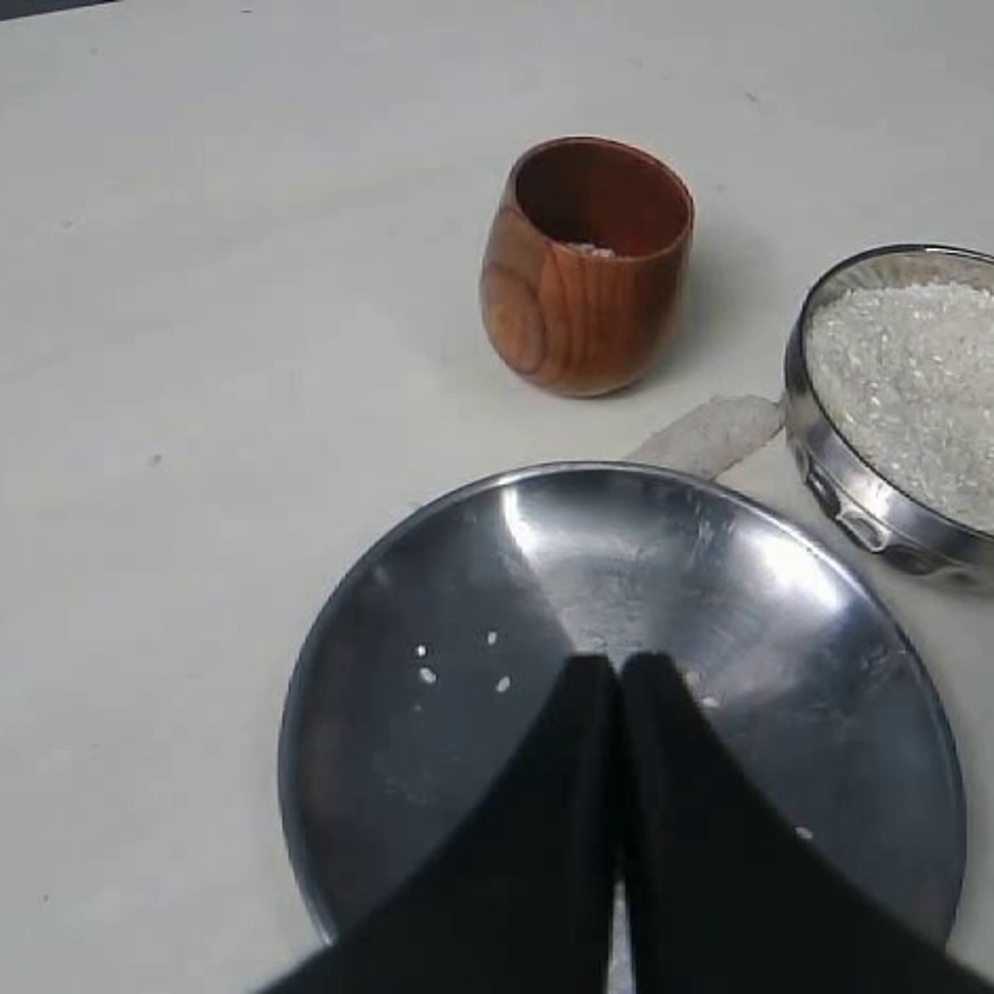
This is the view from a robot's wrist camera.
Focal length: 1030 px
In my own camera frame, to point at the wooden cup I have to go up.
For the fingertips to be even with the wooden cup, the arm must advance 31 cm.
